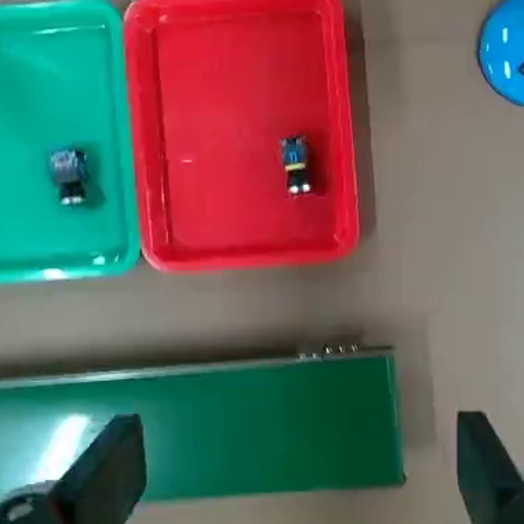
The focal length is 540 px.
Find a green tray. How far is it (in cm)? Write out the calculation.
Pixel: (18, 84)
Edges: (11, 5), (34, 279)
Size in the image = √((34 - 11)² + (279 - 5)²) = 275 px
Actual size ≈ 33.0 cm
Distance = focal length · actual size / size in the image = 540 · 33.0 / 275 = 64.8 cm
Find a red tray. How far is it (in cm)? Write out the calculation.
Pixel: (236, 71)
Edges: (133, 135), (350, 119)
Size in the image = √((350 - 133)² + (135 - 119)²) = 218 px
Actual size ≈ 26.1 cm
Distance = focal length · actual size / size in the image = 540 · 26.1 / 218 = 64.7 cm
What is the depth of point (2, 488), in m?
0.61
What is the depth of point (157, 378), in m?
0.61
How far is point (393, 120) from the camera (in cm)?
66.1
